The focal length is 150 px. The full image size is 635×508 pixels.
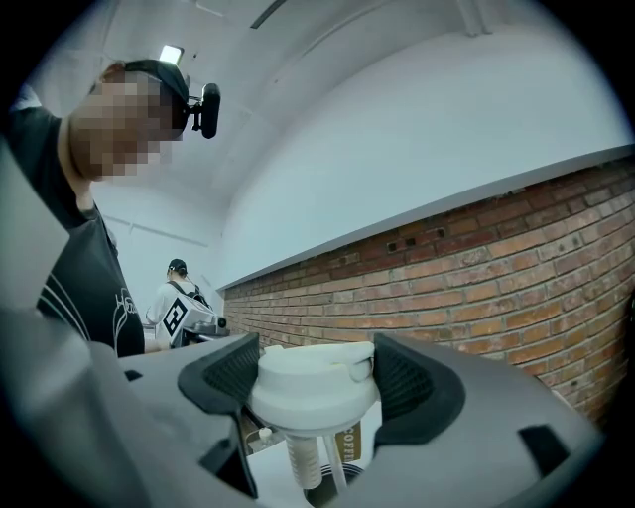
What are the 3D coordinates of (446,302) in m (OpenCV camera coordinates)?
(0.427, 0.150, 0.391)

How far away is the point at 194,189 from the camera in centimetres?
207.4

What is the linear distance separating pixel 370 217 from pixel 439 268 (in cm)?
30.2

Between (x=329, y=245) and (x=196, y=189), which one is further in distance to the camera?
(x=196, y=189)

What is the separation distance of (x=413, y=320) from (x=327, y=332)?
1.296ft

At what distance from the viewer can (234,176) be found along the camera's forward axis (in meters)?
2.051

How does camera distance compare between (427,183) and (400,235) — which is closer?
(427,183)

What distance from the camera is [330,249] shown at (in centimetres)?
71.3

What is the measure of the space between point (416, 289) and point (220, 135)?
8.162 ft

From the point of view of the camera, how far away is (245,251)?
127.5 centimetres

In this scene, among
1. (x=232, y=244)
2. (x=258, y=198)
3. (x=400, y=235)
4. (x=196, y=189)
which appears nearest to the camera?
(x=400, y=235)

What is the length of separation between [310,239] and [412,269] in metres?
0.457

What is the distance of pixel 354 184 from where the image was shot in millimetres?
595

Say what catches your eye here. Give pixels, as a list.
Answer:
- ribbed tube (306, 457)
- bottle (316, 391)

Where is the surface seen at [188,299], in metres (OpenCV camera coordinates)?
(-0.216, 0.071, 0.199)

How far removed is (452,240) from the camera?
41.4cm

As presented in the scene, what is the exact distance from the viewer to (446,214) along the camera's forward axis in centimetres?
43.9

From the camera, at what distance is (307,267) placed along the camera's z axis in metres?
0.889
